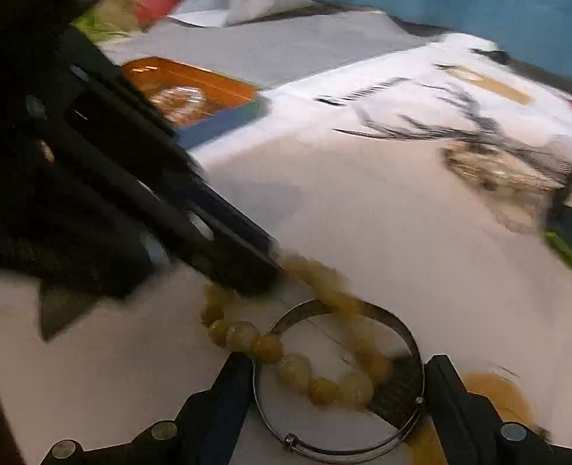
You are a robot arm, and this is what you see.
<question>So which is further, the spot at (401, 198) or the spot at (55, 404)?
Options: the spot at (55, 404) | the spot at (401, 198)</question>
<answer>the spot at (401, 198)</answer>
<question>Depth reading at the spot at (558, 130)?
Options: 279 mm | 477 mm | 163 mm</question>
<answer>279 mm</answer>
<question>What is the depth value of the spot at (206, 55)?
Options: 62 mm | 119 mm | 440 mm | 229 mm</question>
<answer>440 mm</answer>
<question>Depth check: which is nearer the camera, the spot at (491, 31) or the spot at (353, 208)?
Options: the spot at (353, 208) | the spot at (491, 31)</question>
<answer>the spot at (353, 208)</answer>
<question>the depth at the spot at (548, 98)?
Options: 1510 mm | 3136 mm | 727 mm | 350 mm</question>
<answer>350 mm</answer>
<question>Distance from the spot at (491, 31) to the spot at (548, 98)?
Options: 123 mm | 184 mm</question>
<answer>184 mm</answer>
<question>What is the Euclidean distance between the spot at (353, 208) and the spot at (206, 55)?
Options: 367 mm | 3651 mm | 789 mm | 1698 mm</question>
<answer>367 mm</answer>
